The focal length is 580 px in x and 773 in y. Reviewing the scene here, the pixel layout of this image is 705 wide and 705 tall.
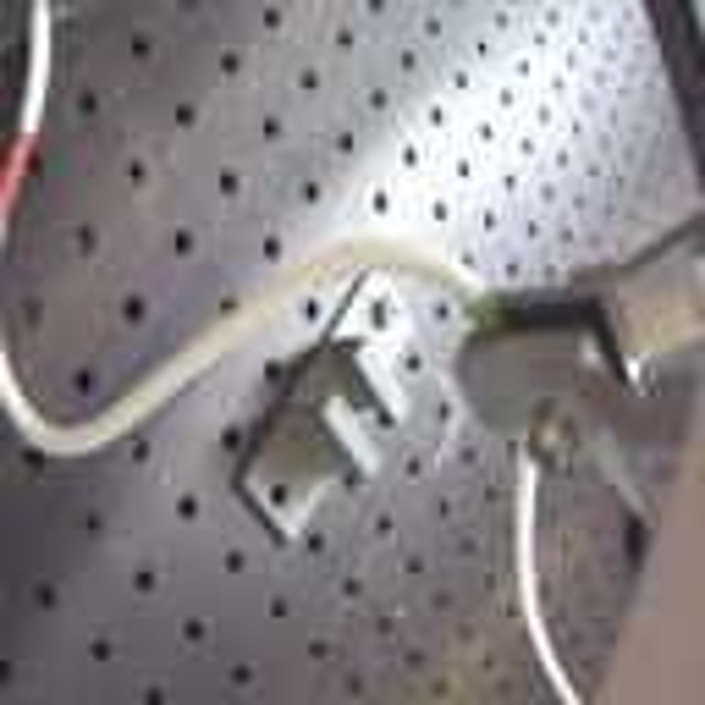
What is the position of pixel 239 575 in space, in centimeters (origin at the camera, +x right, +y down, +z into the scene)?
(-4.4, 6.1, 20.7)

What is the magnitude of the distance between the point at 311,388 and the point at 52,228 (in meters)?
0.10

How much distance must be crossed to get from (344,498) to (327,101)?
12.1 cm

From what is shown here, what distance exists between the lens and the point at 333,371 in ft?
0.74

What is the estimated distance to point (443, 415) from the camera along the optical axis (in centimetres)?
26.9

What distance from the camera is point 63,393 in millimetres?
169

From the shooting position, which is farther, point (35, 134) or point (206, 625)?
point (206, 625)

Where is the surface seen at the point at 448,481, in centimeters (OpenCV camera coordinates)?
(4.3, 4.4, 26.9)

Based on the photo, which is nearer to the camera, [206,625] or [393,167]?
[206,625]

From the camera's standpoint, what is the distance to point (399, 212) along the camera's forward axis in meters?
0.25

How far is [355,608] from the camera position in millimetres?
238

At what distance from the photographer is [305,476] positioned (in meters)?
0.22

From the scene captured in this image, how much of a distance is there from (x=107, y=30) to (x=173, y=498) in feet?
0.41

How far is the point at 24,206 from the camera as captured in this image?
15.9 cm

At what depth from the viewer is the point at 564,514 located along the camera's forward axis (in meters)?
0.33

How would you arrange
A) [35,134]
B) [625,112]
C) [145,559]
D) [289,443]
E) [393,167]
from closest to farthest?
[35,134] < [145,559] < [289,443] < [393,167] < [625,112]

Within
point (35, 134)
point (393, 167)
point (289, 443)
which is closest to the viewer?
point (35, 134)

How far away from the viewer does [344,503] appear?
0.768ft

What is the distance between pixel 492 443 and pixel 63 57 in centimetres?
23.2

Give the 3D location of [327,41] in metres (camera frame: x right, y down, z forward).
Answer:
(-0.012, -0.097, 0.225)

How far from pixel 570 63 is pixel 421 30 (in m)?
0.14

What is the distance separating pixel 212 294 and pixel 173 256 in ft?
0.06
